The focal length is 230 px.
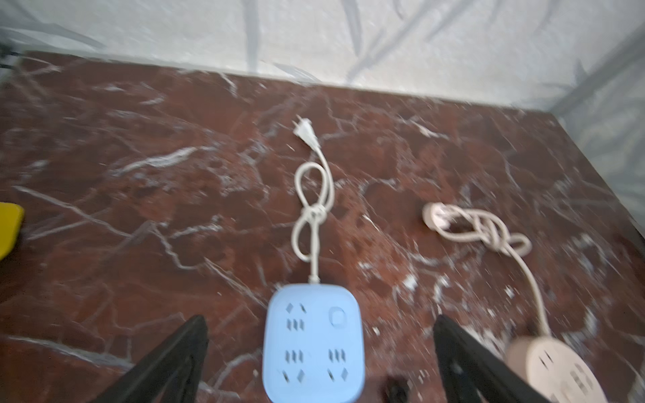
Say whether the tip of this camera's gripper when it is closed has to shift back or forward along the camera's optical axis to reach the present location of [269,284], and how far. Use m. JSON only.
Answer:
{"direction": "forward", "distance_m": 0.172}

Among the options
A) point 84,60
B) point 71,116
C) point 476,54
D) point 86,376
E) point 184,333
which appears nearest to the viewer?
point 184,333

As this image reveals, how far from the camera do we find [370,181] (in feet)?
1.21

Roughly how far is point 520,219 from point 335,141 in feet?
1.16

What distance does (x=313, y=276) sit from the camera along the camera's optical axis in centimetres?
26.2

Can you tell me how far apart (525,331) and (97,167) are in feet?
1.96

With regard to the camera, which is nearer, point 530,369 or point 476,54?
point 530,369

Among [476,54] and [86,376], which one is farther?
[476,54]

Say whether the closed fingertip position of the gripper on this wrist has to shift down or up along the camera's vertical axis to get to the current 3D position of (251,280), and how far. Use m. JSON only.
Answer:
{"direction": "down", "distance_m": 0.037}

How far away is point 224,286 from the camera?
255mm

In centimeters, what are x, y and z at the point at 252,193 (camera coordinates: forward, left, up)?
(31.5, 9.5, 0.9)

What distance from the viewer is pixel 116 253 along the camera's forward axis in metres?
0.25

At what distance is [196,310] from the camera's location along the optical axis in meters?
0.24

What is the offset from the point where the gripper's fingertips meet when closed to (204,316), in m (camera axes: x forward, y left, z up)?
(0.145, 0.122, -0.063)

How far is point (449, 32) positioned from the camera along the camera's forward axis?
0.45 meters

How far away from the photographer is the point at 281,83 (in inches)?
17.05

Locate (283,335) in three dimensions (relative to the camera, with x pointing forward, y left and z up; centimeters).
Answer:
(21.9, 3.7, -12.2)

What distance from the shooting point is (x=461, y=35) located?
1.486 ft

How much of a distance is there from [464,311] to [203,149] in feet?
1.38

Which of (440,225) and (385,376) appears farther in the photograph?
(440,225)

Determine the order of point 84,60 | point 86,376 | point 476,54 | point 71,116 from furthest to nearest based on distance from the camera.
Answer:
1. point 476,54
2. point 84,60
3. point 71,116
4. point 86,376

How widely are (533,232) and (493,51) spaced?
36.7 cm

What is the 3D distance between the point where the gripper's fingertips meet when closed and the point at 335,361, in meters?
0.16

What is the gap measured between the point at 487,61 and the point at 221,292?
669mm

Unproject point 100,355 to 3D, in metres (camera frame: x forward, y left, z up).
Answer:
(0.209, 0.204, -0.134)

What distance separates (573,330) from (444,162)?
0.29 metres

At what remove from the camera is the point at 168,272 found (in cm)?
25.0
